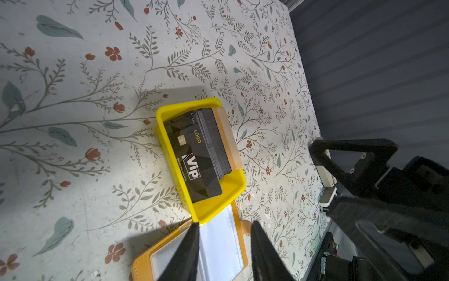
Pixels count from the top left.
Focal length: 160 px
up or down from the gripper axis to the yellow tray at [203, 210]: down
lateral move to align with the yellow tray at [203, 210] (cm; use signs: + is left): 2.4
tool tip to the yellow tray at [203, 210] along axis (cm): 7.8
